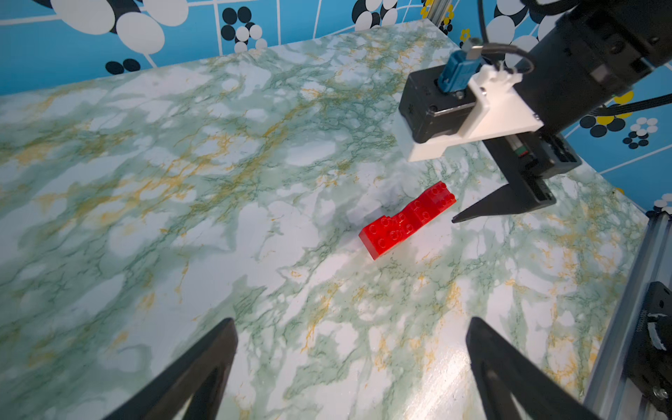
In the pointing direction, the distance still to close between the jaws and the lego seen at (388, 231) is 15 centimeters.
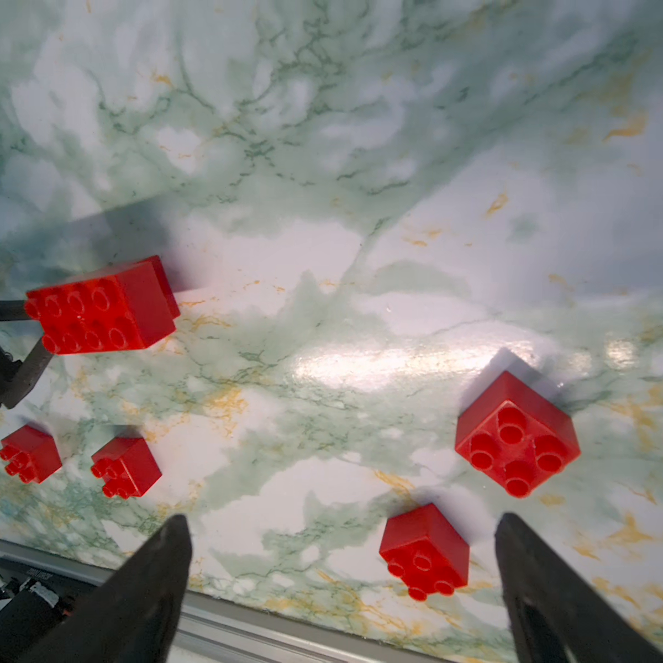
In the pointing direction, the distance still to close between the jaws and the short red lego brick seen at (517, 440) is 4 centimeters.
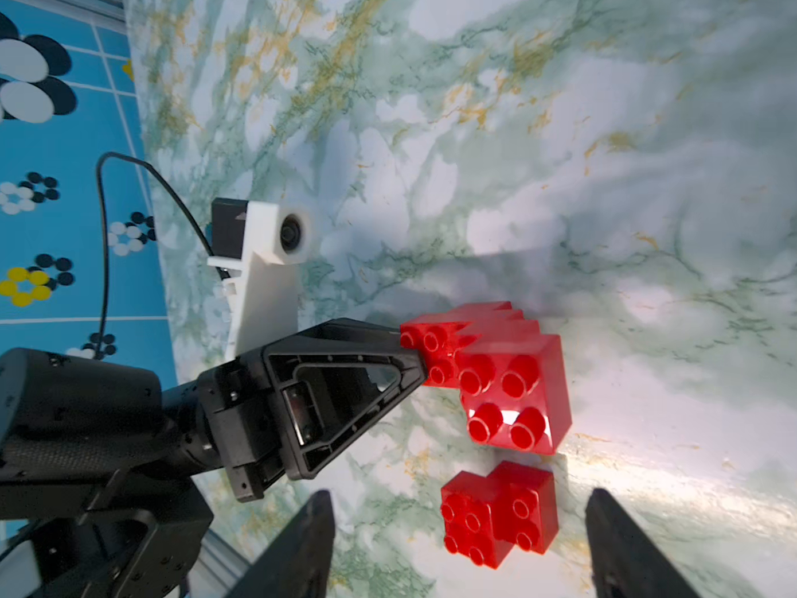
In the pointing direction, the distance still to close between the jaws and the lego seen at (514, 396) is 4 centimeters.
